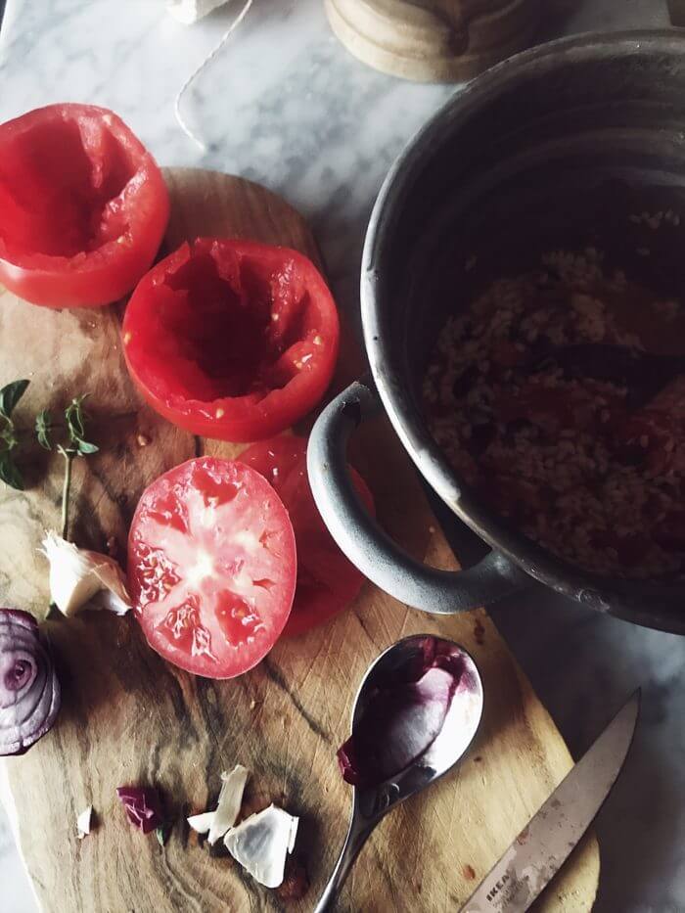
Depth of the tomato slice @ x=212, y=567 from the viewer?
44.8cm.
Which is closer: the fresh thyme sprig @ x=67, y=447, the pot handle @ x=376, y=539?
The pot handle.
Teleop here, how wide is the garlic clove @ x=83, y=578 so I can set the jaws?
2.4cm.
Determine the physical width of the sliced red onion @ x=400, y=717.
2.8cm.
